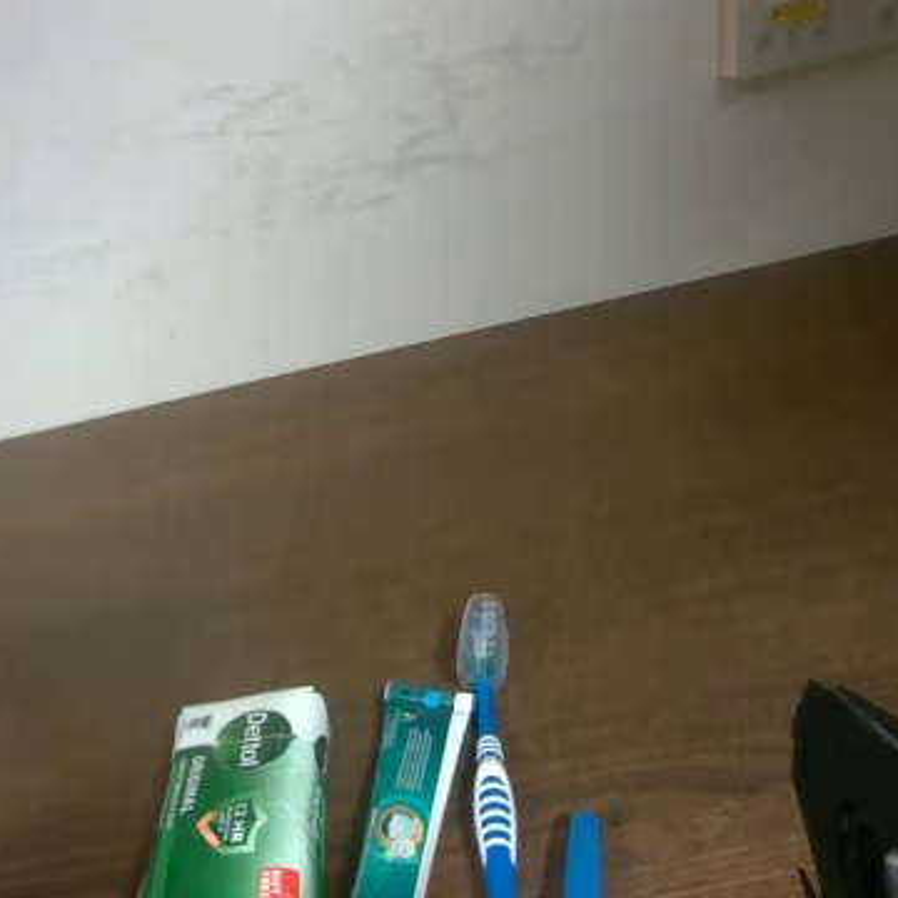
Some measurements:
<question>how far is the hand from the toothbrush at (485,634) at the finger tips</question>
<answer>227 mm.</answer>
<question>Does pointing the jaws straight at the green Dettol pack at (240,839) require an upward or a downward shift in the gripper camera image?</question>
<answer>Down.</answer>
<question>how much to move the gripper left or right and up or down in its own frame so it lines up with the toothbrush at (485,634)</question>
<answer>54 mm right and 125 mm down.</answer>
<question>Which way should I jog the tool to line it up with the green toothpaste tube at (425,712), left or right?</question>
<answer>Right.</answer>
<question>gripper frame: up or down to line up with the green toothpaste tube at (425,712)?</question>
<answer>Down.</answer>
